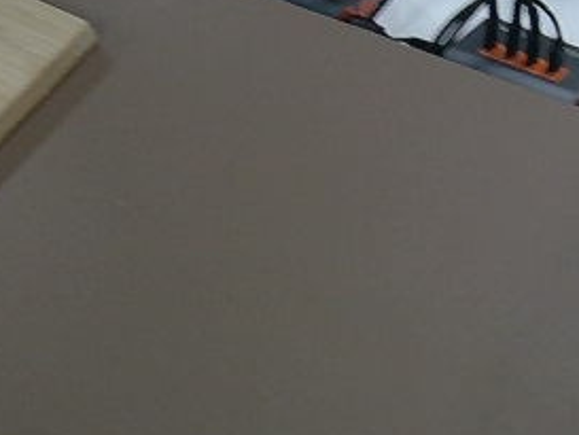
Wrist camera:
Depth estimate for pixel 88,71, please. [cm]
Estimated at 57.5 cm.
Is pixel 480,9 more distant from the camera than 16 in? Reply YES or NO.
YES.
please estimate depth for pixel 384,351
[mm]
About 443 mm from the camera.
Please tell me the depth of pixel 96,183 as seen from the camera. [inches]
Maybe 20.9 in.
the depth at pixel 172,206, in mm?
I'd say 513 mm.
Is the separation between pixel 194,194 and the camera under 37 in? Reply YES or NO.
YES.
